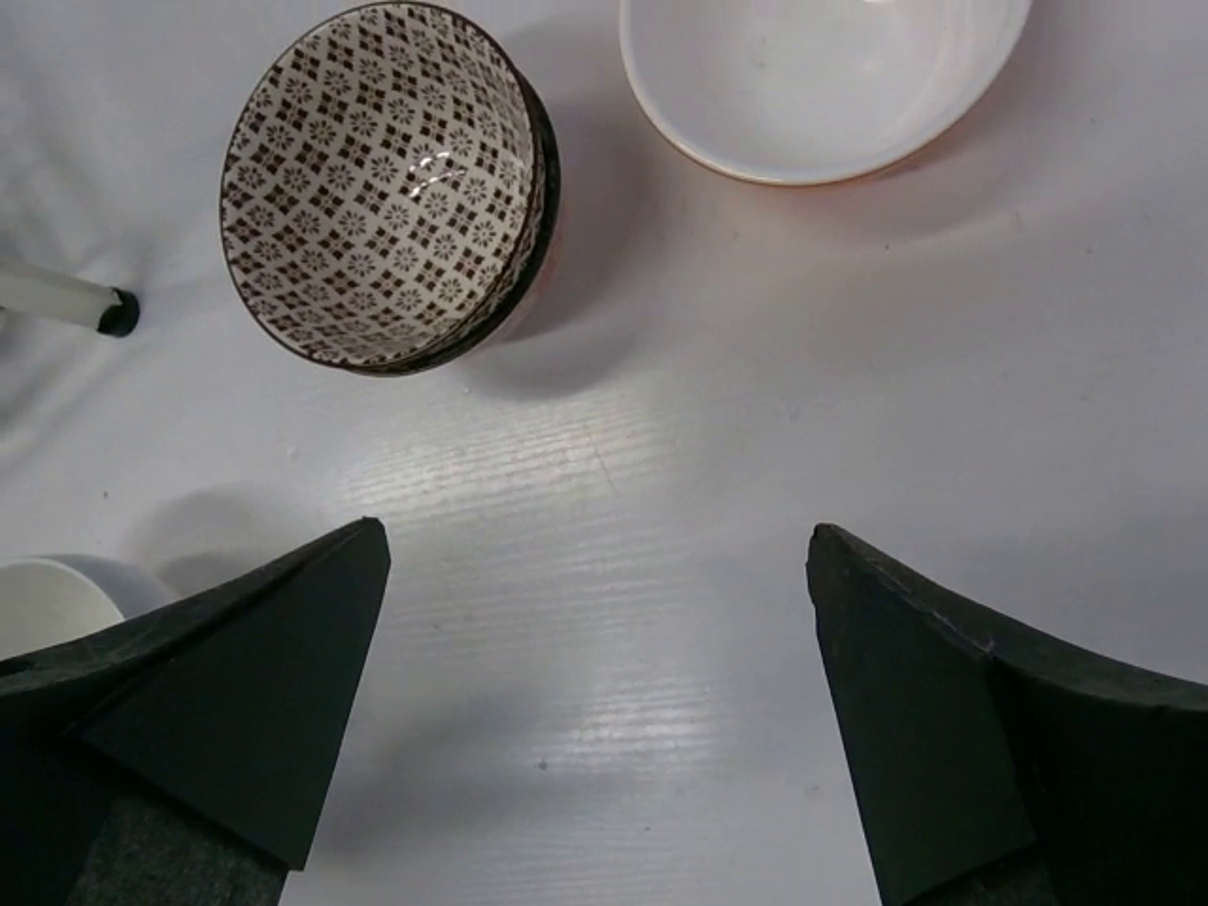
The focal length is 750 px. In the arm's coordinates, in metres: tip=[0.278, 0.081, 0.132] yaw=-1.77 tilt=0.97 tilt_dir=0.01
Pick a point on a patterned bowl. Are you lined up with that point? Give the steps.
Patterned bowl: at (384, 180)
Spot straight below the gripper: (711, 521)
Offset right in the picture ~ -0.117 m
Offset up in the picture ~ 0.129 m
Picture right, in the arm's axes = (cos(yaw), sin(yaw)) = (cos(-1.77), sin(-1.77)) = (-0.198, -0.980)
Picture up, in the arm's axes = (-sin(yaw), cos(yaw)) = (0.980, -0.198)
Move = offset right * picture right + offset up * picture up = -0.117 * (-0.198, -0.980) + 0.129 * (0.980, -0.198) = (0.150, 0.089) m
New position = tip + move = (0.278, 0.081) + (0.150, 0.089) = (0.428, 0.170) m
Distance to move = sqrt(0.150**2 + 0.089**2) = 0.174 m
Lined up (within 0.02 m)? 0.174 >= 0.02, so no
